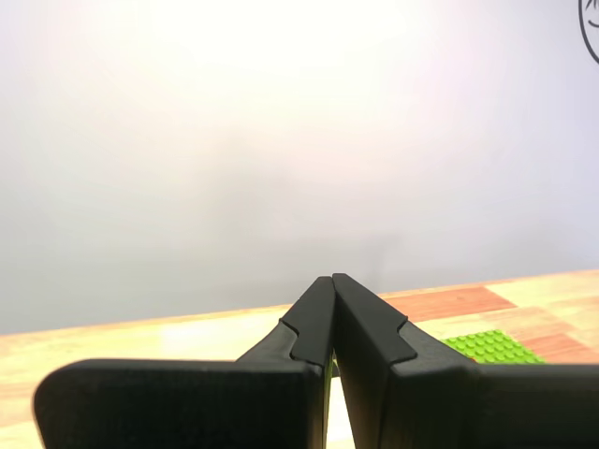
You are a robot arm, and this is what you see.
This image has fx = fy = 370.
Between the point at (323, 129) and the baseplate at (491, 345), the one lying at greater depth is the point at (323, 129).
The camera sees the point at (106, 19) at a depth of 81.7 centimeters.
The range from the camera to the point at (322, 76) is 100.4 centimeters.
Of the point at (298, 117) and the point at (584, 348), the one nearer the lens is the point at (584, 348).
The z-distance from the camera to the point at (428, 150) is 117.1 centimeters.
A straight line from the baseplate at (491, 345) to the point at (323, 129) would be 73.4 centimeters long.
